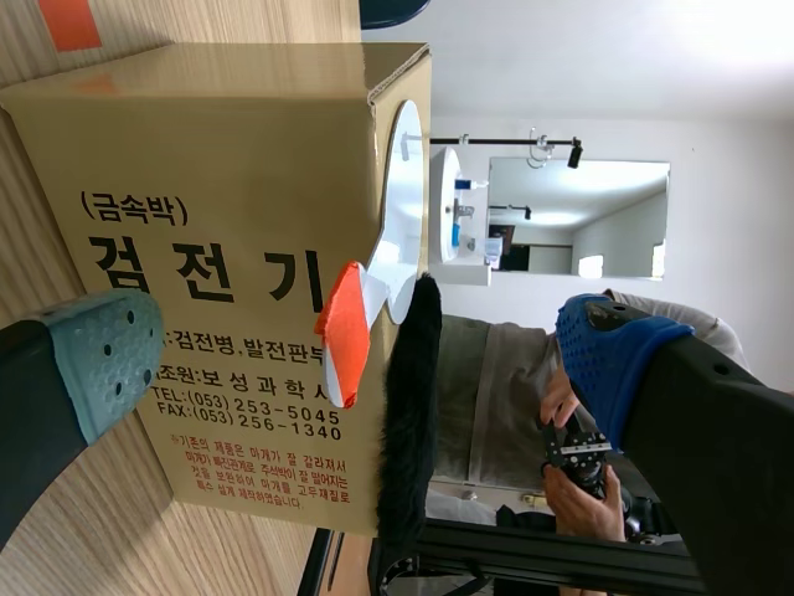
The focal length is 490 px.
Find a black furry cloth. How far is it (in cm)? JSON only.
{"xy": [410, 425], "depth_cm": 16.2}
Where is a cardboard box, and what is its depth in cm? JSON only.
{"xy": [211, 173], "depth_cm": 12.3}
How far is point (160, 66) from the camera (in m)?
0.149
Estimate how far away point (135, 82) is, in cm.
12.5
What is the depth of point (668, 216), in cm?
227.9
